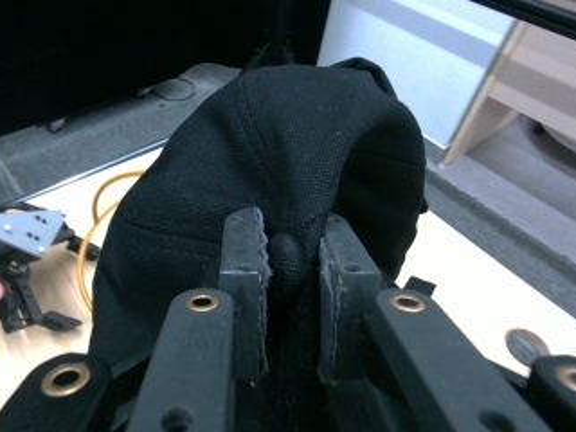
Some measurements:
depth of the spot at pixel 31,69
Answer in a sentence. The spot at pixel 31,69 is at a depth of 51.3 in.
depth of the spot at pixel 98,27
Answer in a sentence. The spot at pixel 98,27 is at a depth of 54.4 in.
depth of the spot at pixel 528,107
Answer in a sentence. The spot at pixel 528,107 is at a depth of 53.7 in.
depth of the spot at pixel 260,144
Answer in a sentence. The spot at pixel 260,144 is at a depth of 4.6 in.
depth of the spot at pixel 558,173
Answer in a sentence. The spot at pixel 558,173 is at a depth of 66.9 in.
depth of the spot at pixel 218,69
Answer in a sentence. The spot at pixel 218,69 is at a depth of 78.2 in.
